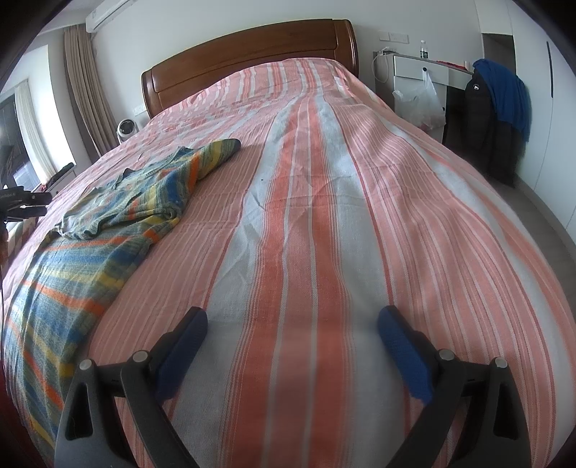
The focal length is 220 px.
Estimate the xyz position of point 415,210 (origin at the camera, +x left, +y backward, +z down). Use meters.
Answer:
(-0.088, -0.138, -0.026)

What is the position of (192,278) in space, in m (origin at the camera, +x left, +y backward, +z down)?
(0.064, -0.132, 0.020)

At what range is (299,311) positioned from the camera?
105 mm

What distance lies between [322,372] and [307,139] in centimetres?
26.4

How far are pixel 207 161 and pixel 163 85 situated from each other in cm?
190.1

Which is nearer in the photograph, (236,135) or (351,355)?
(351,355)

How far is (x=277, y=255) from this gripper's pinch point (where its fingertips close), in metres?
0.033

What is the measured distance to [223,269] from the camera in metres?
0.134

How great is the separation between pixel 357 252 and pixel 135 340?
0.466 feet

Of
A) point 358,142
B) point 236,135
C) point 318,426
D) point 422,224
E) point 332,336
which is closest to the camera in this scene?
point 318,426

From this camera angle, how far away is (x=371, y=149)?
224mm

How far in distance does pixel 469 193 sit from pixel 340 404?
0.183 m

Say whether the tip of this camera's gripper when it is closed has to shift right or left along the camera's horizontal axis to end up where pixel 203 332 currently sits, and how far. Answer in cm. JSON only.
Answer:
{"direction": "left", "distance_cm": 4.4}

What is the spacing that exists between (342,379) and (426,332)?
4.3 centimetres

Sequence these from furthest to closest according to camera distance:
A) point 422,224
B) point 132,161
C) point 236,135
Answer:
point 132,161, point 236,135, point 422,224

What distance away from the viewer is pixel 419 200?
5.68 inches

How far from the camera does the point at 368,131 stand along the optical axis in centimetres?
26.6

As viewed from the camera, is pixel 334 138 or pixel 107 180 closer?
pixel 334 138

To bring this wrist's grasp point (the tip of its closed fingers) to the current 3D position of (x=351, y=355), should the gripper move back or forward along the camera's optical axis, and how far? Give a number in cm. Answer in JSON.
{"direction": "back", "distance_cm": 4.6}

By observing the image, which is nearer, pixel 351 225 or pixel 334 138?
pixel 351 225

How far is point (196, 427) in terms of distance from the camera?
0.066m

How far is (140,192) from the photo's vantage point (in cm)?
24.9

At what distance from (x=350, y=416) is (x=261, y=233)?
0.123 meters

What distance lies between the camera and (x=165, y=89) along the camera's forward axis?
129.1 cm

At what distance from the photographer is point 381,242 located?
0.125 metres

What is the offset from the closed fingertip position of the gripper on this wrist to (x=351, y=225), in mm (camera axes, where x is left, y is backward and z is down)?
(-38, -12, -51)

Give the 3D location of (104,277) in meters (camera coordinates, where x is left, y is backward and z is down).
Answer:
(0.145, -0.127, 0.023)
